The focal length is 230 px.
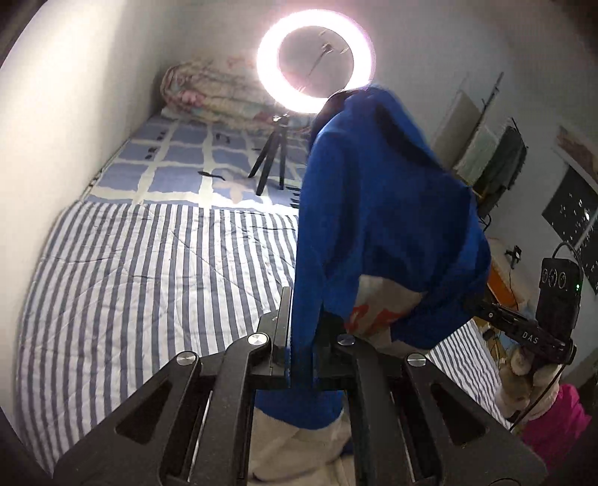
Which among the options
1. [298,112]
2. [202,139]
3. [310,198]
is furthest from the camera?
[202,139]

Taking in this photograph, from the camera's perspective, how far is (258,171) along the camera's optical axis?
671 mm

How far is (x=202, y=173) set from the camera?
54.4cm

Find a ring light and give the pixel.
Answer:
(316, 61)

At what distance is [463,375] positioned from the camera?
0.337m

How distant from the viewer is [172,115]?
756 millimetres

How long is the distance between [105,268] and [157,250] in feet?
0.322

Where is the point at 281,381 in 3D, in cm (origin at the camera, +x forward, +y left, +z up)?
(6.3, 0.6, -4.6)

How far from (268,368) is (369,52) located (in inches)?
25.73

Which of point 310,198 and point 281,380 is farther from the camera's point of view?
point 310,198

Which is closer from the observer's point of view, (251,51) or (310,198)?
(310,198)

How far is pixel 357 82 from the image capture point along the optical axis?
48.9 centimetres

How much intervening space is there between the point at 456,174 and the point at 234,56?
6.815 ft

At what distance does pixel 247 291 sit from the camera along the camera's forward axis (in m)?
0.351

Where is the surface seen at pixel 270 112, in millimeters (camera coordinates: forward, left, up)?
(910, 127, 558)

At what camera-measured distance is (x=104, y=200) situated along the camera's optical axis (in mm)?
338

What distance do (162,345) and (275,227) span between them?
0.335m

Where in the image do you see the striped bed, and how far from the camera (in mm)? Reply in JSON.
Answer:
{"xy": [148, 268], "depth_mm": 297}

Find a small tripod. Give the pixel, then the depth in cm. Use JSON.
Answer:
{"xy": [269, 158], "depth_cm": 58.6}

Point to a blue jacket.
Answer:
[378,224]

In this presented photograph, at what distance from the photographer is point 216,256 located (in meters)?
0.374

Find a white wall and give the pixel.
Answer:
(55, 131)

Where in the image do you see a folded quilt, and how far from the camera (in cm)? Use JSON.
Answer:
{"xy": [213, 93], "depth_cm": 77.3}
